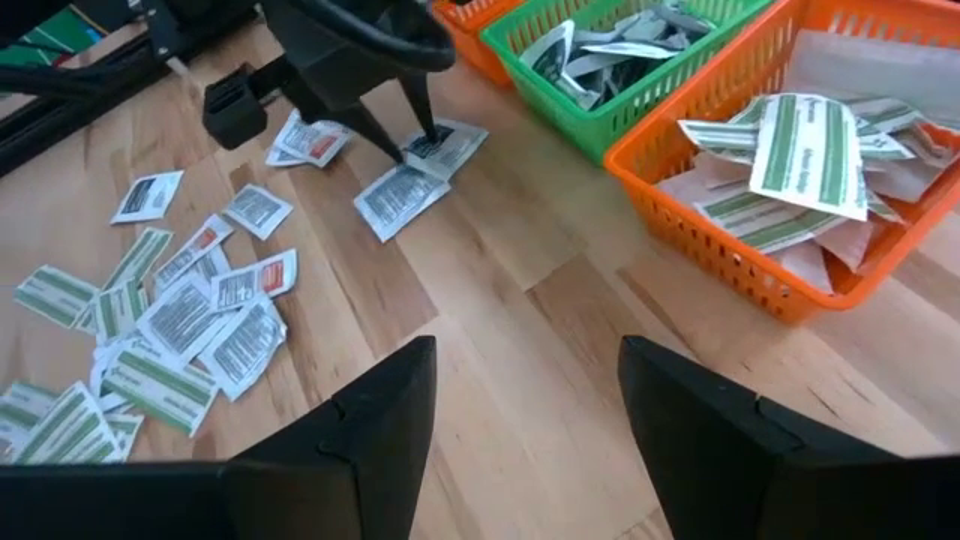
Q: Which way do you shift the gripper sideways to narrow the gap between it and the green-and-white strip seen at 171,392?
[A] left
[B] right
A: [A] left
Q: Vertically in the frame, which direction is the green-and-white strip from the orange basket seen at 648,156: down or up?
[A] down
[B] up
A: [A] down
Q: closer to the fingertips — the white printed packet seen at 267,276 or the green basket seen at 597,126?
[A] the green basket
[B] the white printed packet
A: [A] the green basket
